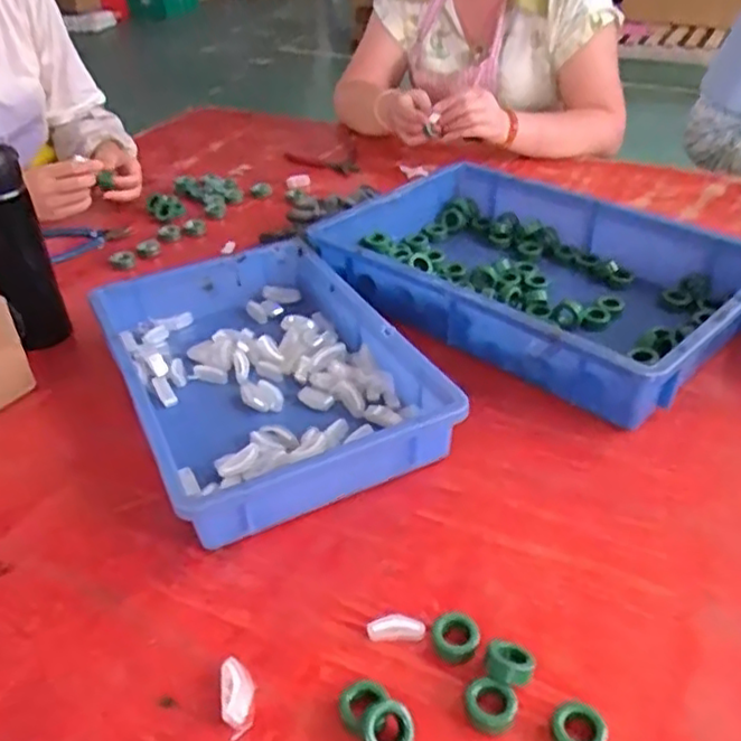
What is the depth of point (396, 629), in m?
0.480
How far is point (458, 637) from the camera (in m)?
0.469
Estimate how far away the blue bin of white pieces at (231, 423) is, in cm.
69.0
